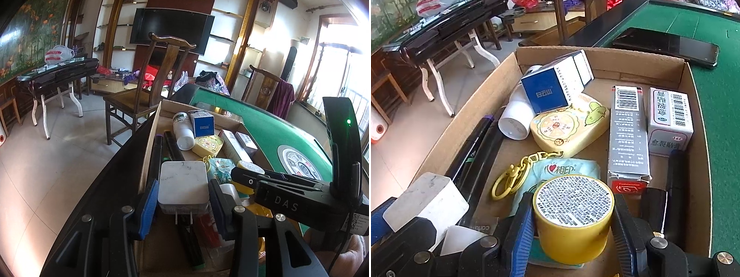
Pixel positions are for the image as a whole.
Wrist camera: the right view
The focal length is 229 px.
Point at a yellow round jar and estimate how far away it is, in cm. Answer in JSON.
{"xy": [575, 233], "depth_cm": 9.4}
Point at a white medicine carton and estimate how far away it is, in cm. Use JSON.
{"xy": [670, 118], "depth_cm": 15.3}
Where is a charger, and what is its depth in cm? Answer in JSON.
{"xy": [427, 202], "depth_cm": 11.2}
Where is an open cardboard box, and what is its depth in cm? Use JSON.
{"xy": [696, 111], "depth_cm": 15.8}
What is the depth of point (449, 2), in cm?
121.4
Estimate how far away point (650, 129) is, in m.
0.153
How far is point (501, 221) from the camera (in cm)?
9.3
